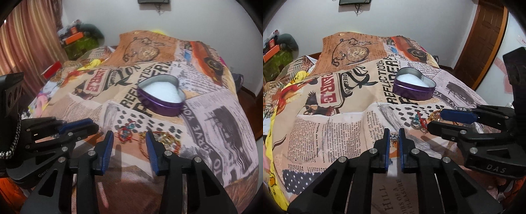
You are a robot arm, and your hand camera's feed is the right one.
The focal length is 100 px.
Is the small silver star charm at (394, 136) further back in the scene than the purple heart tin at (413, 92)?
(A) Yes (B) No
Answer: B
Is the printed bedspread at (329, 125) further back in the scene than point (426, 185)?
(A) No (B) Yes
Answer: B
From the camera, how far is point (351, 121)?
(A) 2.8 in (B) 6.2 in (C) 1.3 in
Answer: B
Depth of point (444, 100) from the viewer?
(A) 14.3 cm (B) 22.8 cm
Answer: B
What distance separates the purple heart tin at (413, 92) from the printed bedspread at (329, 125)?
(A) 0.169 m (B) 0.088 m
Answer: A
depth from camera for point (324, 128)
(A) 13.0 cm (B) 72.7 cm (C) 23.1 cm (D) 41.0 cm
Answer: A
